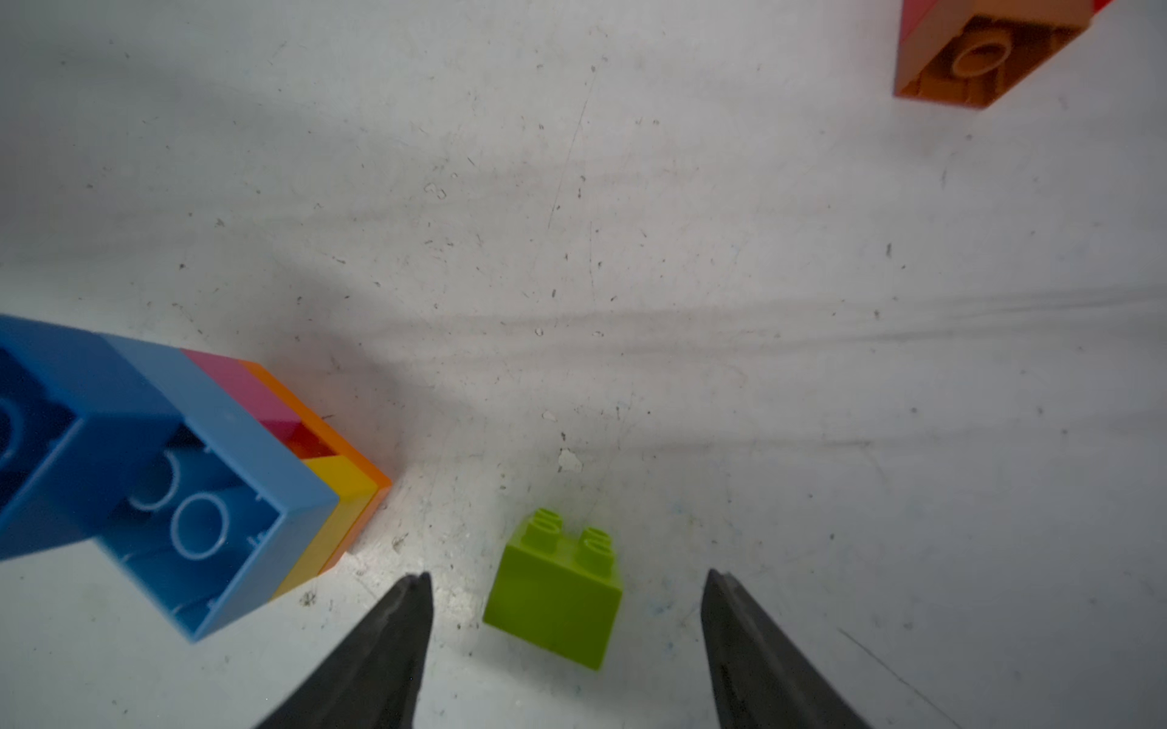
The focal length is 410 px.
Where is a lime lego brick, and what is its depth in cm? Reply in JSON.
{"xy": [557, 590], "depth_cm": 10.4}
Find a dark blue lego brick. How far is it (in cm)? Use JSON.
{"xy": [87, 421], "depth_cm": 7.6}
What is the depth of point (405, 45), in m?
0.160
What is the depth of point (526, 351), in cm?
14.2
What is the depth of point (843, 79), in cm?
14.9
